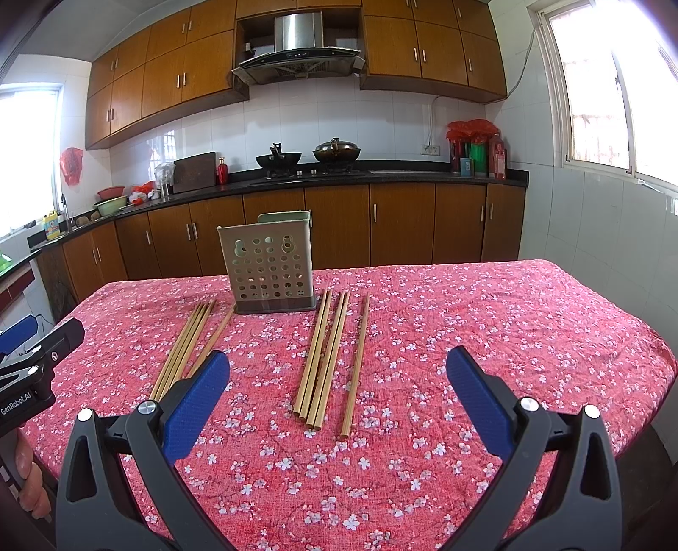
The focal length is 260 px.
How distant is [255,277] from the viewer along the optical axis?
14.57 inches

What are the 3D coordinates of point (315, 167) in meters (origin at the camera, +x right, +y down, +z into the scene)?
(-0.157, -0.737, 1.675)

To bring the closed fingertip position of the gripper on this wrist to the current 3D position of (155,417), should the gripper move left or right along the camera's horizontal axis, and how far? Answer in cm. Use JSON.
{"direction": "left", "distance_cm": 5.8}

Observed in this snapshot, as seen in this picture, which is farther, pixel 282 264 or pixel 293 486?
pixel 282 264

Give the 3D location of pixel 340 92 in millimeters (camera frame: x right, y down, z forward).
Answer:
(18, -1417, 1667)

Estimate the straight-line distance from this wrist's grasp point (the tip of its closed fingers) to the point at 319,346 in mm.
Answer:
188

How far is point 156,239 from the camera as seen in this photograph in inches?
58.77

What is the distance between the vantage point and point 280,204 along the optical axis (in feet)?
4.792

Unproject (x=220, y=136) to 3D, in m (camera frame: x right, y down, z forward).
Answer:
(-0.958, -1.130, 1.753)

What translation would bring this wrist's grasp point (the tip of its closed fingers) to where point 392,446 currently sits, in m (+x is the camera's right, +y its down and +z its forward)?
(0.044, 0.108, 0.055)

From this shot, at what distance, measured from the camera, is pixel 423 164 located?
1.896 metres

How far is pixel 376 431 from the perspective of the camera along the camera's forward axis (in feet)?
0.656

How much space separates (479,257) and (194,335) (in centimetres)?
178.2

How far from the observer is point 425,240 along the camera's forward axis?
1584 mm

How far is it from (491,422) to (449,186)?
162.8 centimetres

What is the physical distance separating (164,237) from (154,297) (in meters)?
1.364

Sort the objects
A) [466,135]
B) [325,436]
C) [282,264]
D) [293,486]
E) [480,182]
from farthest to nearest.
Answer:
[466,135], [480,182], [282,264], [325,436], [293,486]

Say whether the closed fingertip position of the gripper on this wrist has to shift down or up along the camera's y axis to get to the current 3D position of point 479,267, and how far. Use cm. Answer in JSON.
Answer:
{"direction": "up", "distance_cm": 5.4}

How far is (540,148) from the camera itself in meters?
1.185

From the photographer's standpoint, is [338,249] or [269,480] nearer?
[269,480]

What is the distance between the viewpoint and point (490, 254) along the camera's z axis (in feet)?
5.333

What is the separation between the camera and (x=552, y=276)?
461 millimetres

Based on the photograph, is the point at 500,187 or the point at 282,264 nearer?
the point at 282,264

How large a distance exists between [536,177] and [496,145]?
0.382m

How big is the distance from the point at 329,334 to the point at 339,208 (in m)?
1.239

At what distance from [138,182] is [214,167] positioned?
908 mm

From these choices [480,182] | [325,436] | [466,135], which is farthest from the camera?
[466,135]
